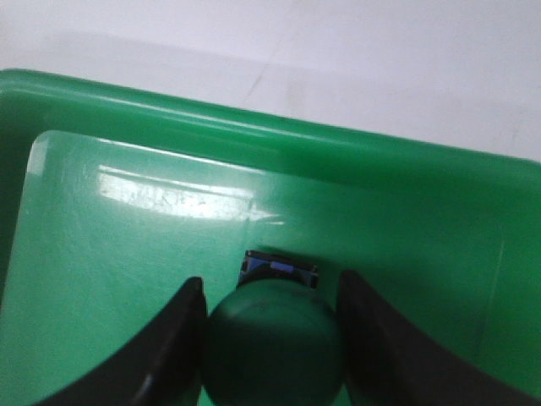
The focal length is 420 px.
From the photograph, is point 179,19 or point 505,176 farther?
point 179,19

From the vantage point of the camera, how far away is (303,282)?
123mm

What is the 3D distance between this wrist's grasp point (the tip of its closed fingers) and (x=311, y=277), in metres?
0.030

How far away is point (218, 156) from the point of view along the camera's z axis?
7.17 inches

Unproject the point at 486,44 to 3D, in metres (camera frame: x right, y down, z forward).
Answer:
(0.093, -0.063, 0.178)

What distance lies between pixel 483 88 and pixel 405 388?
0.502 ft

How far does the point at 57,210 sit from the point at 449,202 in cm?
17.3

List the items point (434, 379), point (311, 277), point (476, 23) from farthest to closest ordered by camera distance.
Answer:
point (476, 23) → point (311, 277) → point (434, 379)

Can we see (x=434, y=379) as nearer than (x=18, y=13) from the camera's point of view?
Yes

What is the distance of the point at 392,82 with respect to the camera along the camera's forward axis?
7.11 inches

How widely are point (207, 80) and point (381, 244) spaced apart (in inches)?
4.16

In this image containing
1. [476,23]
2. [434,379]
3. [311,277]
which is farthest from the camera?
[476,23]

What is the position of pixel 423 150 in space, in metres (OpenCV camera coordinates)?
(0.057, -0.016, 0.153)

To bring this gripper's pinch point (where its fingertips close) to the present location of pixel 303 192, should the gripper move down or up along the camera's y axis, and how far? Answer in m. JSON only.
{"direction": "up", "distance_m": 0.032}

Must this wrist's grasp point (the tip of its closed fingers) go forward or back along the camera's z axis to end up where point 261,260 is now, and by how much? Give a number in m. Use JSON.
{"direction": "forward", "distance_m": 0.019}

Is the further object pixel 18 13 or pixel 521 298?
pixel 18 13

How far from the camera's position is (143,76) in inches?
7.47

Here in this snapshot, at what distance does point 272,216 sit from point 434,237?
0.070 metres

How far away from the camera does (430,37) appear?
0.180m

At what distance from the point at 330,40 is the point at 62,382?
0.195m

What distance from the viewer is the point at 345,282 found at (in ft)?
0.348

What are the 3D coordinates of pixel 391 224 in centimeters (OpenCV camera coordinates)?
(5.4, 1.4, 18.1)

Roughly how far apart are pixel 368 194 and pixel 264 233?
0.160ft

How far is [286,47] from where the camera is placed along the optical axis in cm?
18.5

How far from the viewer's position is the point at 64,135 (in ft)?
0.628

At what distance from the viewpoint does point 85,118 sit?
0.176 meters

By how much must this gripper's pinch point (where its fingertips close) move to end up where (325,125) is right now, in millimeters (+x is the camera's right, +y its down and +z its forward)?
(19, -58, 41)
